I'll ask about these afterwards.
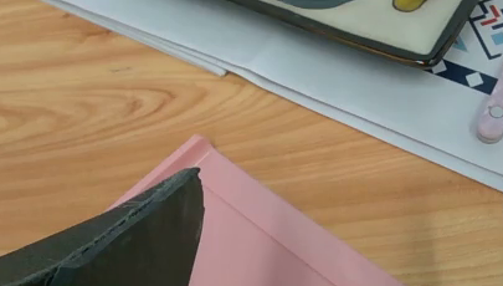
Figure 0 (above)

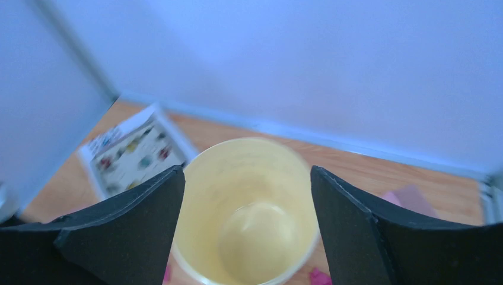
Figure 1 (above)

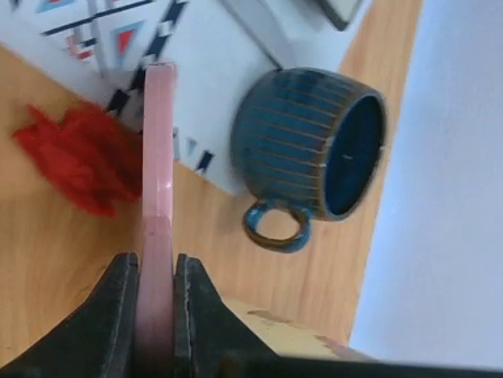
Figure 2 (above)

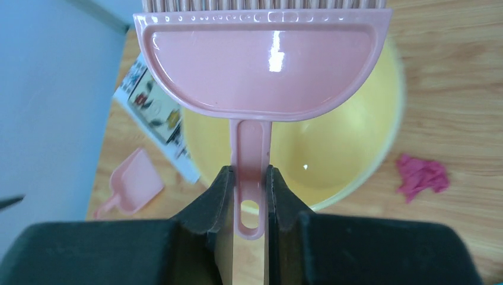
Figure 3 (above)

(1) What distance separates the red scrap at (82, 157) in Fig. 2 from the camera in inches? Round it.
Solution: 9
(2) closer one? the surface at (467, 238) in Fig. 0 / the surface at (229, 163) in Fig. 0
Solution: surface at (467, 238) in Fig. 0
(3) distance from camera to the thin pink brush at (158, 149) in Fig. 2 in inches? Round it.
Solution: 6
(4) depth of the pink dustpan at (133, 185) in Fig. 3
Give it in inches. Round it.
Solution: 26
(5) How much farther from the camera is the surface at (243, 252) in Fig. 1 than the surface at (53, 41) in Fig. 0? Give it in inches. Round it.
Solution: 10
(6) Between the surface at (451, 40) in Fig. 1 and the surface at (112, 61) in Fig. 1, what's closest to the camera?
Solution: surface at (451, 40) in Fig. 1
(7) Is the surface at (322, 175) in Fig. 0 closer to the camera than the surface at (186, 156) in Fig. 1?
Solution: yes
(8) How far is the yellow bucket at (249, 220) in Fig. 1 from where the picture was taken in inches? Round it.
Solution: 24
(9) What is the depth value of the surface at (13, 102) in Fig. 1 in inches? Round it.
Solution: 26
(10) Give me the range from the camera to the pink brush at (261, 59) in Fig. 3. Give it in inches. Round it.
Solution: 5
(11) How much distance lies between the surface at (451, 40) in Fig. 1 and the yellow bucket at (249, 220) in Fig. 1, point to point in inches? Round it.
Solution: 20
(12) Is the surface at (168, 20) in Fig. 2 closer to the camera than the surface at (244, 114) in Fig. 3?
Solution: no
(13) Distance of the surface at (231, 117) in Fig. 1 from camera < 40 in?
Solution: yes
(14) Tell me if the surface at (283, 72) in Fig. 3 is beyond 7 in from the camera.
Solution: no
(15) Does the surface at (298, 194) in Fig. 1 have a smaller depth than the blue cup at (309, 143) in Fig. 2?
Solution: no
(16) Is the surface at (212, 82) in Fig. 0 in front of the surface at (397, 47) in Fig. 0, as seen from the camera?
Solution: no
